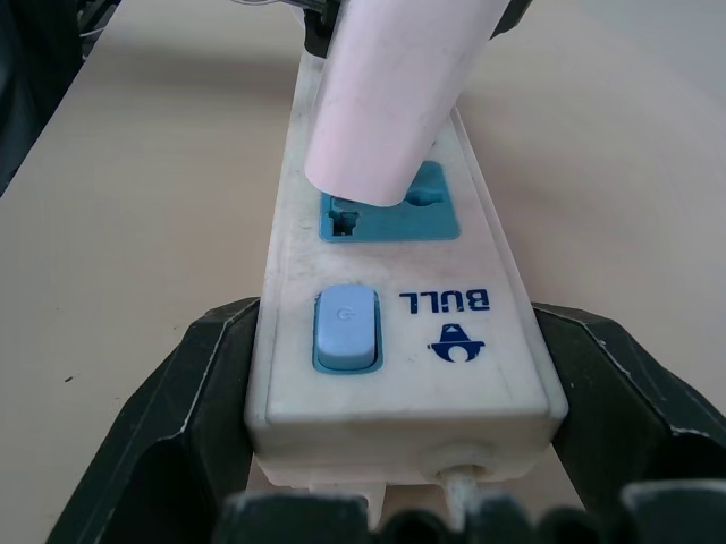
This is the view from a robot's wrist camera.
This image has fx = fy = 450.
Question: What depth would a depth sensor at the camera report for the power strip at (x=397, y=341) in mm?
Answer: Around 82 mm.

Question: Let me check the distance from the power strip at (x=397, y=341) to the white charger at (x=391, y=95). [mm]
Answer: Around 44 mm.

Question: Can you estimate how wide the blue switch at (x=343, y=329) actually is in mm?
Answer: Around 12 mm.

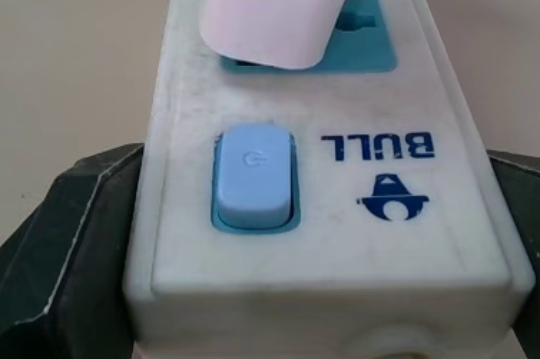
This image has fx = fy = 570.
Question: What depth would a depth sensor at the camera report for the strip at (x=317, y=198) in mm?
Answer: Around 83 mm.

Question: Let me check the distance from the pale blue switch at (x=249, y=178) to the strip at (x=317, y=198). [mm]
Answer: Around 10 mm.

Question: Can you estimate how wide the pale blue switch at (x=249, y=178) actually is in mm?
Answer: Around 12 mm.

